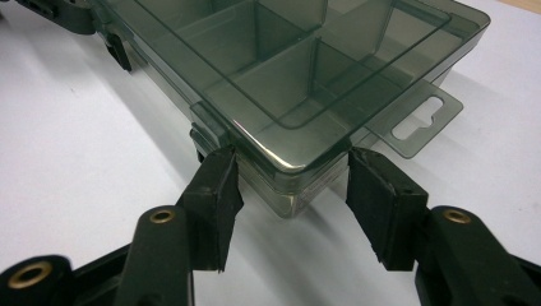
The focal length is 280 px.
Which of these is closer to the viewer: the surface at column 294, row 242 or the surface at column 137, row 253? The surface at column 137, row 253.
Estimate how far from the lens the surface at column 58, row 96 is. 6.8 in.
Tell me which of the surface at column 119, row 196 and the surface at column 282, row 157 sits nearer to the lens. The surface at column 282, row 157.
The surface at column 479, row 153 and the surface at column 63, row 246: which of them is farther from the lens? The surface at column 479, row 153.
